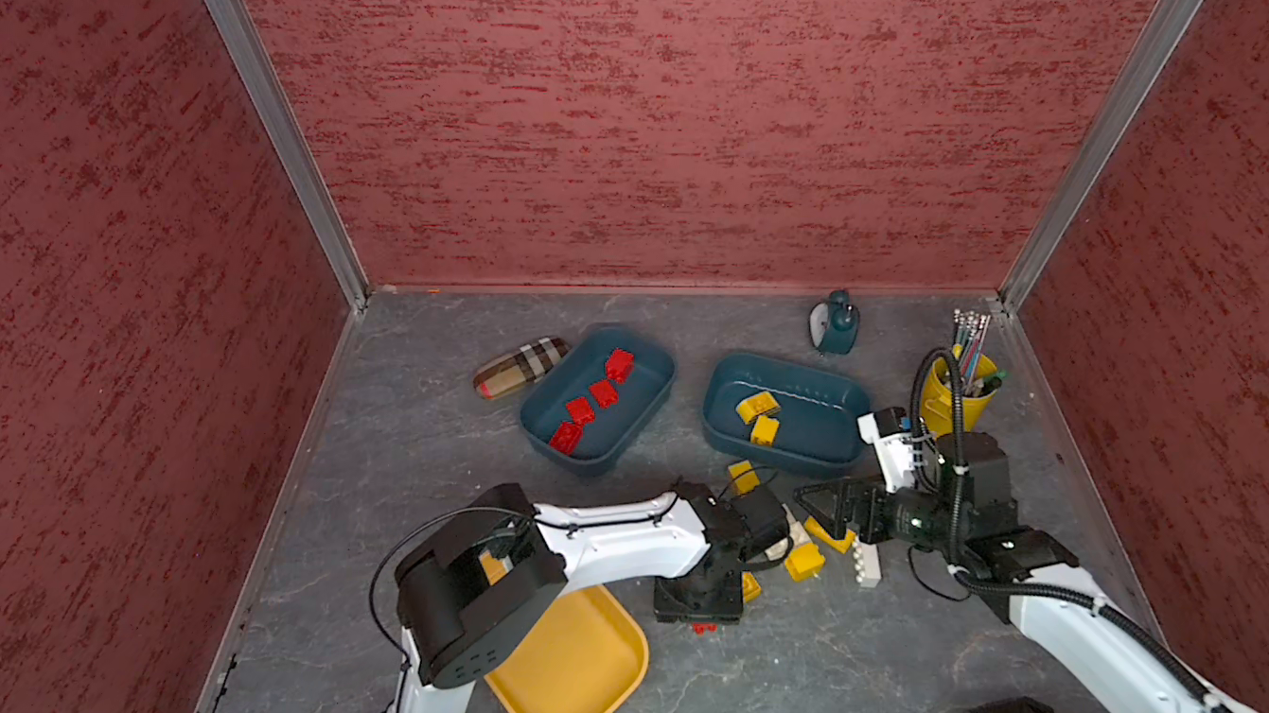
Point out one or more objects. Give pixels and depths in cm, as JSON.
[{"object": "red lego long", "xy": [567, 434], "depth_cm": 101.9}, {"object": "red lego", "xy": [620, 364], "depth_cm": 110.7}, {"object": "yellow lego", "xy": [763, 404], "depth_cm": 107.5}, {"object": "yellow lego", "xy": [805, 560], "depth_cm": 90.0}, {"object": "yellow pen cup", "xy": [939, 396], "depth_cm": 98.3}, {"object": "teal white small bottle", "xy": [834, 323], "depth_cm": 110.3}]
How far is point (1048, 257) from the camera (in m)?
1.20
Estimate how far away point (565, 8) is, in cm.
88.7
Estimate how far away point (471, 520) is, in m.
0.51
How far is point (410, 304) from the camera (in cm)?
122.6
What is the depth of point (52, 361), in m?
0.64
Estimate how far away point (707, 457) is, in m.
1.03
